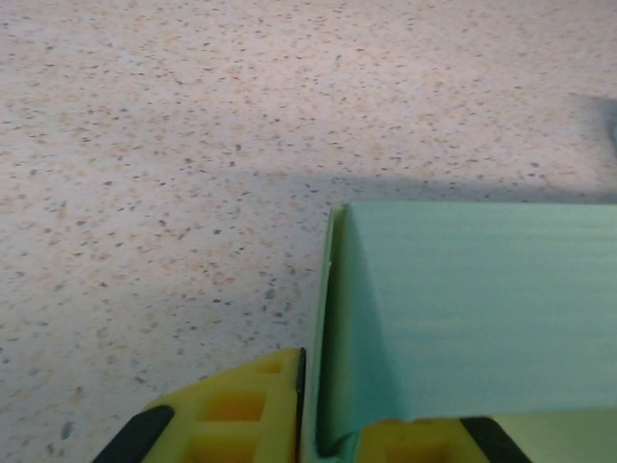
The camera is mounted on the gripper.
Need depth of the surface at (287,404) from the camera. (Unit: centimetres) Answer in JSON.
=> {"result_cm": 6.4}
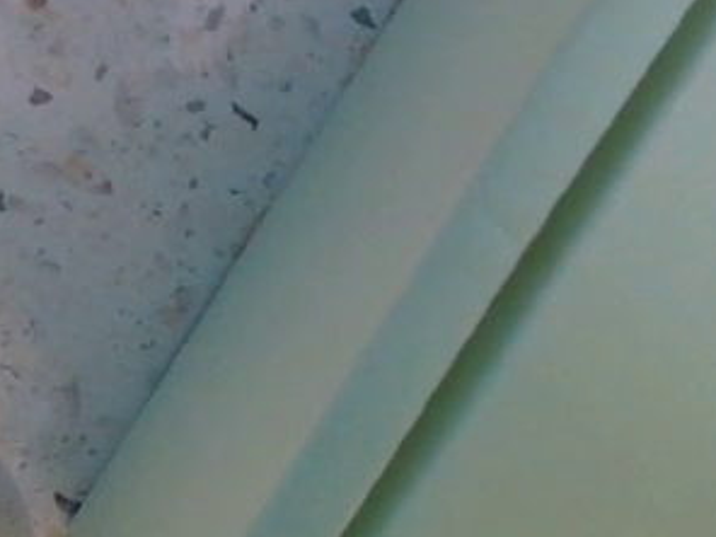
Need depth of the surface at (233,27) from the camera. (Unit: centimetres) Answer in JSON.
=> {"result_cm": 9.0}
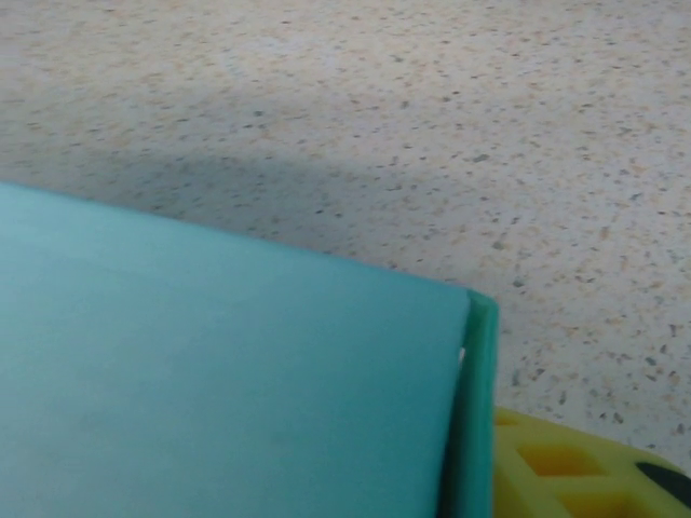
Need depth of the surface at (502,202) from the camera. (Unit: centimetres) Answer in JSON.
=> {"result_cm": 17.8}
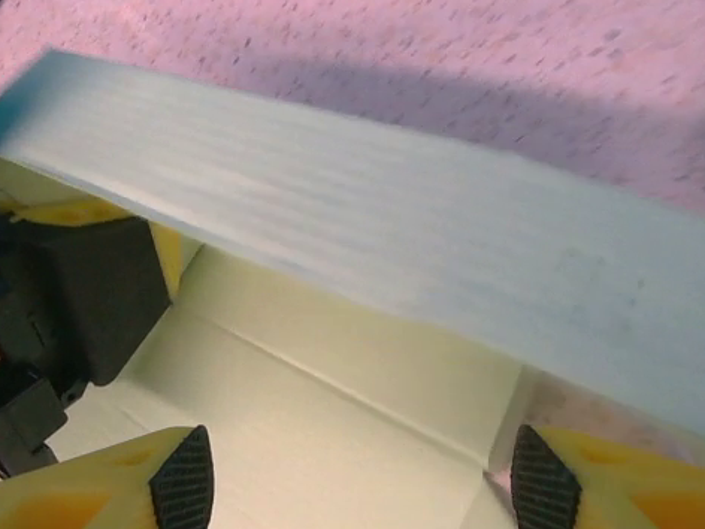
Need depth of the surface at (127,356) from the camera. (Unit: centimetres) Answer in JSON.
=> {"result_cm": 19.6}
